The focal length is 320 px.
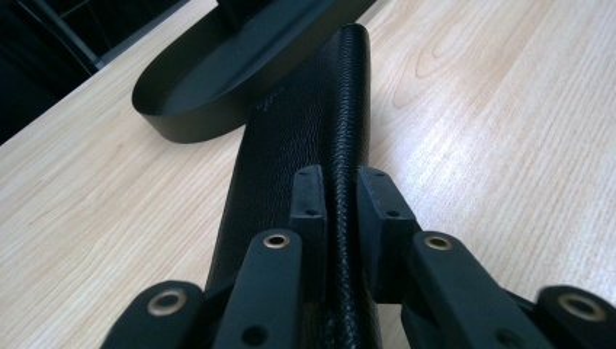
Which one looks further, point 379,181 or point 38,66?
point 38,66

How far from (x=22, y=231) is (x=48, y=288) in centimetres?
9.0

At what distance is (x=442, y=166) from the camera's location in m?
0.158

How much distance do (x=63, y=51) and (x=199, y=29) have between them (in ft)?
4.892

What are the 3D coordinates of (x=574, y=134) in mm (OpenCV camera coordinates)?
(123, -18, 143)

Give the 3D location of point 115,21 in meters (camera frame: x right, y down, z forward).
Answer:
(-0.882, -0.706, 1.439)

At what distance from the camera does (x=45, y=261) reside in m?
0.225

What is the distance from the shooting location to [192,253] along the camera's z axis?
0.597 ft

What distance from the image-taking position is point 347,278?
0.282 ft

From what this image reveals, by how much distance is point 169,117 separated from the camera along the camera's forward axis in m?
0.232

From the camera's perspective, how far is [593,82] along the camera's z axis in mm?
156

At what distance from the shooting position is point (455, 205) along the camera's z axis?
143 millimetres

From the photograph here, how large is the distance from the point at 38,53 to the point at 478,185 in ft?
5.915

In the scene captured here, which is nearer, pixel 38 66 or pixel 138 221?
pixel 138 221

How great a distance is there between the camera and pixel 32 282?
216 millimetres

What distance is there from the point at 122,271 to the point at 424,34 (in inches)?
10.26

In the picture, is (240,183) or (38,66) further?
(38,66)
